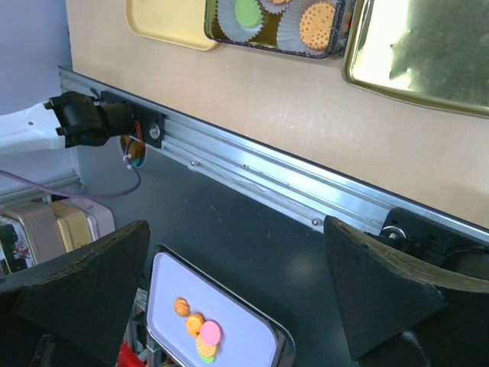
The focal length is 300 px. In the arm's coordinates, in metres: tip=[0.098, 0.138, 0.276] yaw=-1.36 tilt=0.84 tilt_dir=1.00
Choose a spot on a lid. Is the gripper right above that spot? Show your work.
Lid: at (416, 51)
Where the gripper would land: (382, 144)
Error right in the image ≈ 0.022 m
Error up in the image ≈ 0.095 m
Image right, in the arm's axes = (cos(yaw), sin(yaw)) = (cos(-1.36), sin(-1.36)) = (0.209, -0.978)
Image up, in the arm's axes = (-sin(yaw), cos(yaw)) = (0.978, 0.209)
Move = error right × image right + error up × image up = 0.022 × (0.209, -0.978) + 0.095 × (0.978, 0.209) = (0.098, -0.002) m
Goal = tip + move = (0.098, 0.138) + (0.098, -0.002) = (0.196, 0.136) m
Length of the move = √(0.098² + (-0.002)²) = 0.098 m
Lined up (within 0.02 m)? 0.098 ≥ 0.02, so no
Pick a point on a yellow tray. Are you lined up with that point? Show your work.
Yellow tray: at (173, 22)
Where the gripper would land: (382, 144)
Error right in the image ≈ -0.323 m
Error up in the image ≈ 0.161 m
Image right, in the arm's axes = (cos(yaw), sin(yaw)) = (cos(-1.36), sin(-1.36)) = (0.209, -0.978)
Image up, in the arm's axes = (-sin(yaw), cos(yaw)) = (0.978, 0.209)
Move = error right × image right + error up × image up = -0.323 × (0.209, -0.978) + 0.161 × (0.978, 0.209) = (0.090, 0.350) m
Goal = tip + move = (0.098, 0.138) + (0.090, 0.350) = (0.188, 0.488) m
Length of the move = √(0.090² + 0.350²) = 0.361 m
Lined up (within 0.02 m)? 0.361 ≥ 0.02, so no
